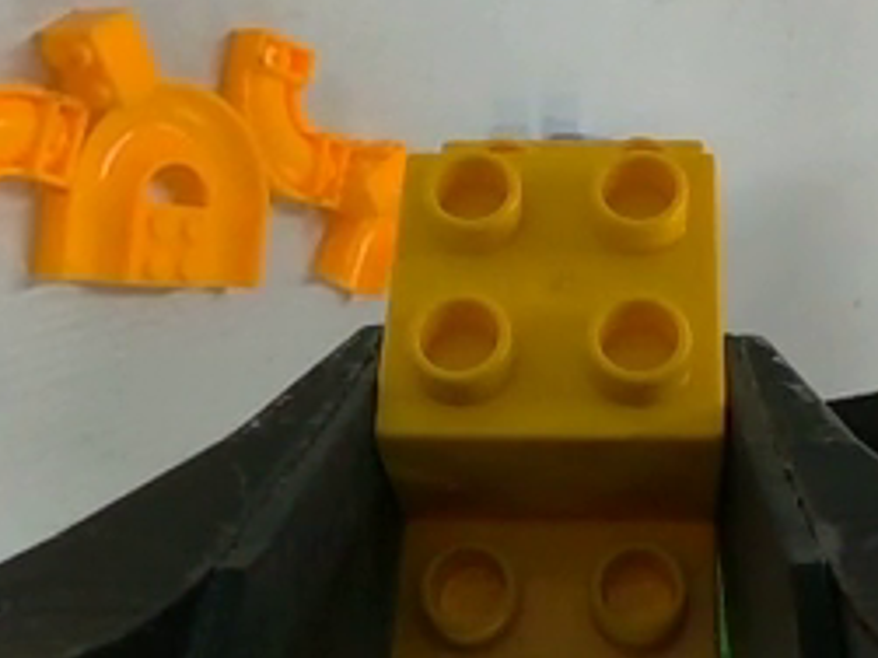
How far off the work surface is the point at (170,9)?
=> 0.0 inches.
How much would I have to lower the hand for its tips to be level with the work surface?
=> 5.6 inches.
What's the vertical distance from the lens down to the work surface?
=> 8.8 inches.
